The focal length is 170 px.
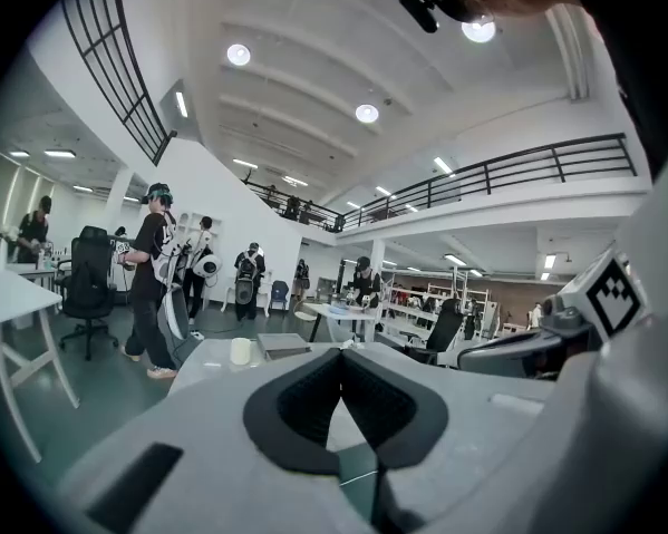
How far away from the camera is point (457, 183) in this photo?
2.919 m

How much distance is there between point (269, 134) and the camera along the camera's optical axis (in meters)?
5.214

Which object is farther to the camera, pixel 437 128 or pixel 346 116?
pixel 346 116

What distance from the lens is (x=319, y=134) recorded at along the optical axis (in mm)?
5179

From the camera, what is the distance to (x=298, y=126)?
15.768 ft

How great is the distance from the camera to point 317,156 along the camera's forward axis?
646.1 centimetres

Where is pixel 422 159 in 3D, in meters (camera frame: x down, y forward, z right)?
(-3.581, 4.626, 2.913)

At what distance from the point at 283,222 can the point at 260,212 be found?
0.629 metres

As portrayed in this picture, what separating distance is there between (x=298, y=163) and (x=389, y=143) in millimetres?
4211

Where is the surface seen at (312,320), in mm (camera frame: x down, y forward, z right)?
(843, 2566, -336)

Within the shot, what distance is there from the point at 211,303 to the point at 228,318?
0.924 m

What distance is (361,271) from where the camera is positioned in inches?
99.67

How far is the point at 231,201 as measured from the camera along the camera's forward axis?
3.333 meters

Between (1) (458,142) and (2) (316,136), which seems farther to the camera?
(2) (316,136)

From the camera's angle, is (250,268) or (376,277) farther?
(250,268)

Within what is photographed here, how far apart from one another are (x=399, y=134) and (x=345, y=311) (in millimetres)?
5575

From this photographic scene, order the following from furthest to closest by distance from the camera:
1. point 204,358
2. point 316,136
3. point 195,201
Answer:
point 316,136 > point 195,201 > point 204,358

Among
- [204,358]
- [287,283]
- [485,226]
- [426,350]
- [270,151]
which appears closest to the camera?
[204,358]

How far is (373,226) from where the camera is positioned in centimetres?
463.7

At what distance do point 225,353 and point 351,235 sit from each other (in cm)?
539.7

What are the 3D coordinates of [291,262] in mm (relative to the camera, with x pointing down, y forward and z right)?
(-116, 4268, -1095)

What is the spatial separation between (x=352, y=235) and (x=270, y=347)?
524.1 cm

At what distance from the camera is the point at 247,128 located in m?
4.833
